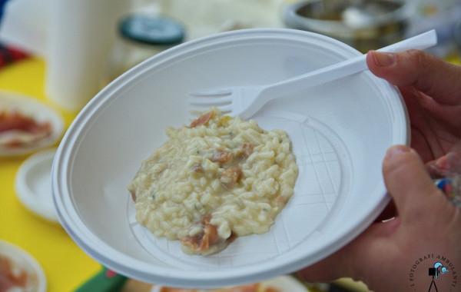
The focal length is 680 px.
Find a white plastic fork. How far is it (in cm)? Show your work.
Position in the image: (293, 84)
Endpoints: (191, 107), (436, 38)
Size in the image = sqrt((436 - 191)^2 + (107 - 38)^2) = 255 px
Actual size: about 16.5 cm
Depth = focal length * actual size / size in the image = 680 * 16.5 / 255 = 44.0 cm
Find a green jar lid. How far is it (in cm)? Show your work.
Position in the image: (152, 29)
Endpoints: (119, 25), (184, 34)
Size in the image = sqrt((184 - 119)^2 + (34 - 25)^2) = 66 px
Actual size: about 6.9 cm
Depth = focal length * actual size / size in the image = 680 * 6.9 / 66 = 71.1 cm
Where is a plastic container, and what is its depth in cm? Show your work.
Position in the image: (310, 121)
Endpoints: (54, 191), (408, 124)
Size in the image = sqrt((408 - 54)^2 + (191 - 124)^2) = 360 px
Actual size: about 21.6 cm
Depth = focal length * actual size / size in the image = 680 * 21.6 / 360 = 40.8 cm
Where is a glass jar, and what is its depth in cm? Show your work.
Position in the image: (140, 42)
Endpoints: (104, 68), (174, 19)
Size in the image = sqrt((174 - 104)^2 + (68 - 19)^2) = 85 px
Actual size: about 8.9 cm
Depth = focal length * actual size / size in the image = 680 * 8.9 / 85 = 71.2 cm
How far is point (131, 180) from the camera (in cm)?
42.0
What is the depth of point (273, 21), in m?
0.87
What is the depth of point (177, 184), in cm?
39.9
